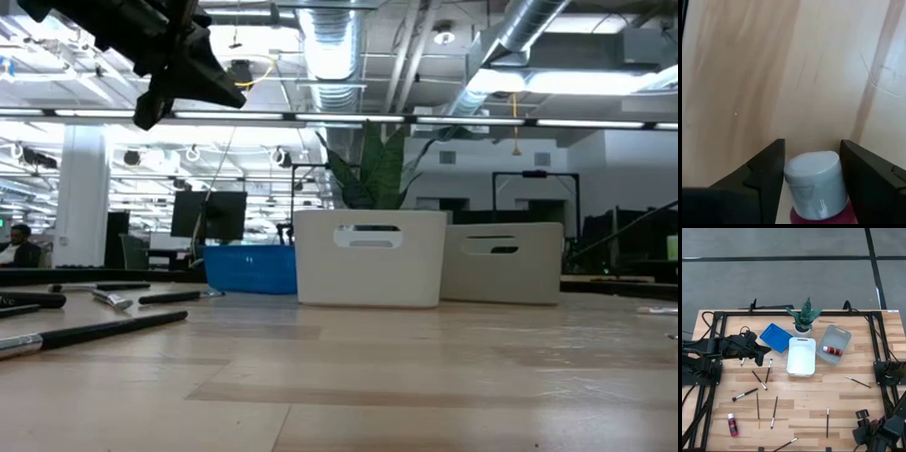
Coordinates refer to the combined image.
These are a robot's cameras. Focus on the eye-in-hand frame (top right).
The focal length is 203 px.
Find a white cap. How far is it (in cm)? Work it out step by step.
Pixel: (813, 181)
Edge pixels: (790, 191), (842, 180)
Apparent size = sqrt((842 - 790)**2 + (191 - 180)**2) = 53 px
Physical size ~ 2.3 cm
Distance = focal length * physical size / apparent size = 203 * 2.3 / 53 = 8.8 cm
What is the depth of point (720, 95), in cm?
10.5
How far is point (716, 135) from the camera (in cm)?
10.9
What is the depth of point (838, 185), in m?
0.09
